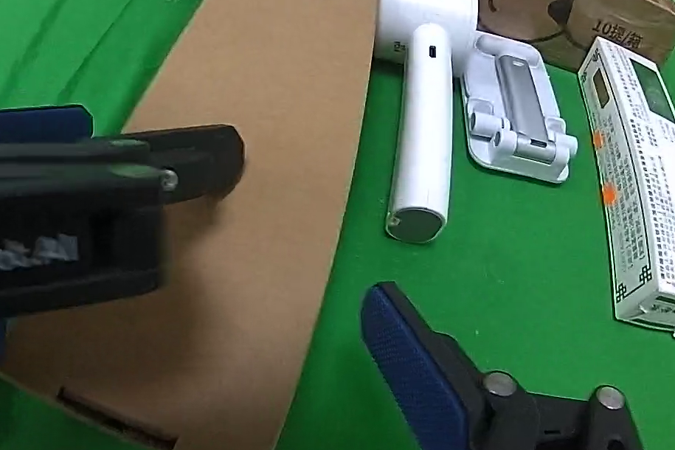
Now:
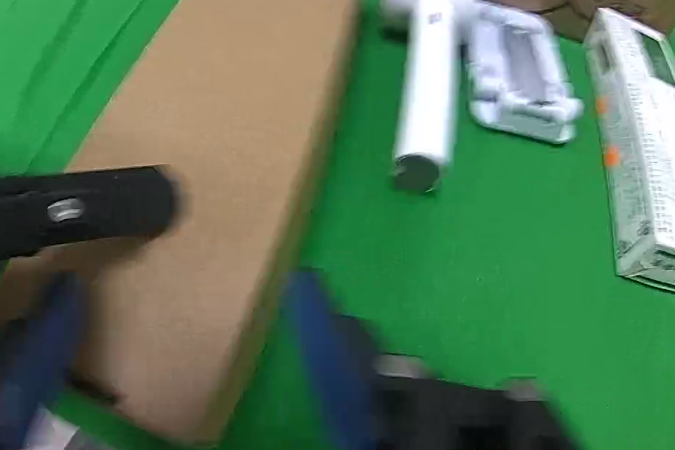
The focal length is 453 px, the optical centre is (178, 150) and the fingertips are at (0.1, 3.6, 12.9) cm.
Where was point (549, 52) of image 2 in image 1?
[545, 84]
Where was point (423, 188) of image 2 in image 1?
[424, 238]
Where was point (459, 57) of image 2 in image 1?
[454, 91]
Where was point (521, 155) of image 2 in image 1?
[519, 197]
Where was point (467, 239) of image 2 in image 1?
[466, 289]
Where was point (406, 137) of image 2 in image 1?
[407, 182]
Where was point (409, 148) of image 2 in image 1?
[409, 198]
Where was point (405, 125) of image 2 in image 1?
[405, 168]
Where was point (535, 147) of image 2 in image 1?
[532, 187]
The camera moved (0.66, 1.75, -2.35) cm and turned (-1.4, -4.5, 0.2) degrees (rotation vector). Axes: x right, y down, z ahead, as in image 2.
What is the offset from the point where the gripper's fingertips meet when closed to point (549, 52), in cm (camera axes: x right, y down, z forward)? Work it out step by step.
In image 1: (545, 84)
Lens distortion: significant, but it mostly cancels in the depth
Without the rotation = (545, 84) rotated by (1.4, 4.5, -0.2) degrees = (610, 66)
Parallax in x = 610 - 549 = 61 px
Pixels from centre = 610 - 178 = 432 px
Depth = (focal length * move right - pixels from centre * move ahead) / parallax = (453 * 0.66 - 432 * (-2.35)) / 61 = (298.98 - (-1015.2)) / 61 = 1314.18 / 61 = 21.5 cm
Right of the camera ~ 24.2 cm
Down from the camera ~ -6.5 cm
Offset = (right, down, depth) - fingertips = (24.2, -6.5, 21.5) - (0.1, 3.6, 12.9) = (24.1, -10.1, 8.6) cm
If I closed now, would that point be between the fingertips? no
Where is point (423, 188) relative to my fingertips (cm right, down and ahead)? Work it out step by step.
In image 1: (424, 238)
Lens distortion: significant, but it mostly cancels in the depth
Without the rotation = (424, 238) rotated by (1.4, 4.5, -0.2) degrees = (471, 230)
Parallax in x = 471 - 423 = 48 px
Pixels from centre = 471 - 178 = 293 px
Depth = (focal length * move right - pixels from centre * move ahead) / parallax = (453 * 0.66 - 293 * (-2.35)) / 48 = (298.98 - (-688.55)) / 48 = 987.53 / 48 = 20.6 cm
Right of the camera ~ 12.5 cm
Down from the camera ~ 1.9 cm
Offset = (right, down, depth) - fingertips = (12.5, 1.9, 20.6) - (0.1, 3.6, 12.9) = (12.4, -1.7, 7.7) cm
If I closed now, would that point be between the fingertips? no
